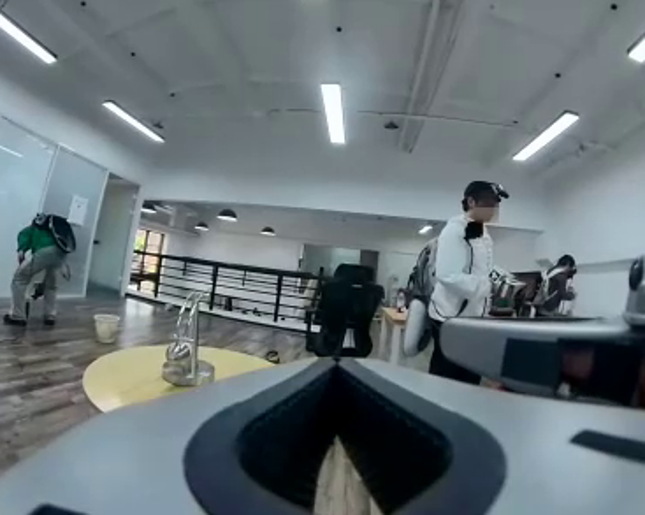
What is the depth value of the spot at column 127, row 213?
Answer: Approx. 15.8 feet
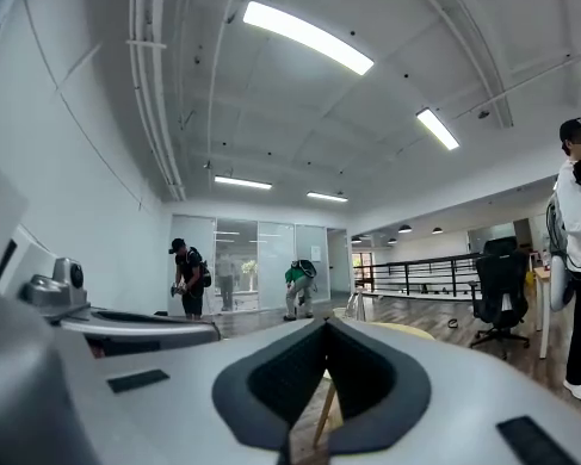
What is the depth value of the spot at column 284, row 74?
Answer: Approx. 7.3 feet
